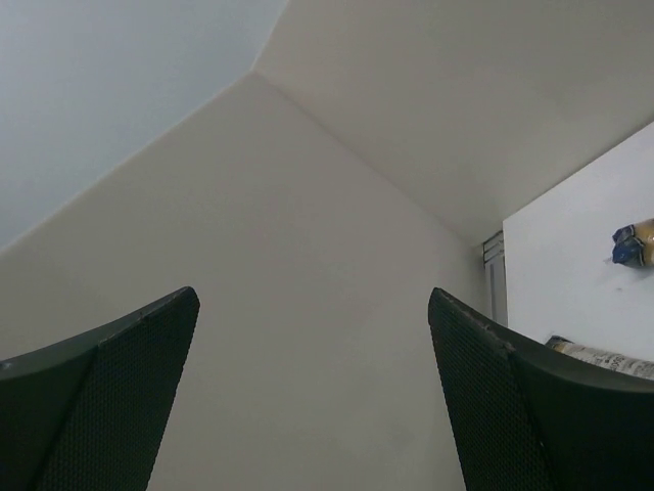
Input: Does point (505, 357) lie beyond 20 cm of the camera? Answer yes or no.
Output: no
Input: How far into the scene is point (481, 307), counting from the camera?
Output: 69.8 cm
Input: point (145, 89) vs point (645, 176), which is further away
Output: point (145, 89)
